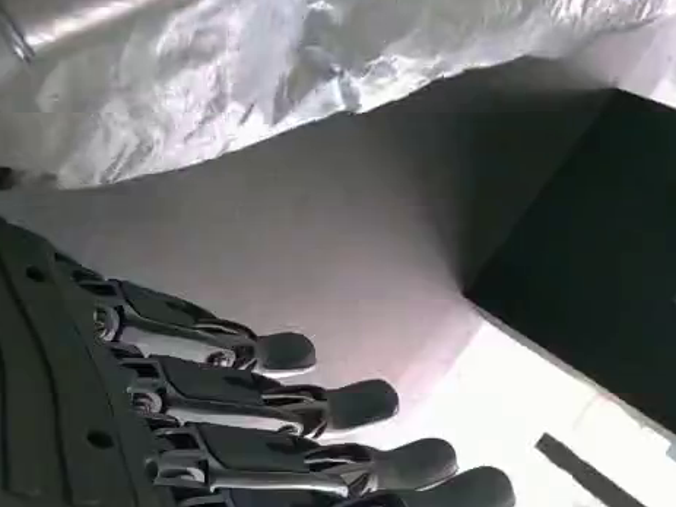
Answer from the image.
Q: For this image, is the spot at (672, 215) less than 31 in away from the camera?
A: yes
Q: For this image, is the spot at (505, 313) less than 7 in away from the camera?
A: no
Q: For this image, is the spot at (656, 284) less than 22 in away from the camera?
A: yes
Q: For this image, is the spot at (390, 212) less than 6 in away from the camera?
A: no
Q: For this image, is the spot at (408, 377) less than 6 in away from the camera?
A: no
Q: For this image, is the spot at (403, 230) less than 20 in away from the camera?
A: yes
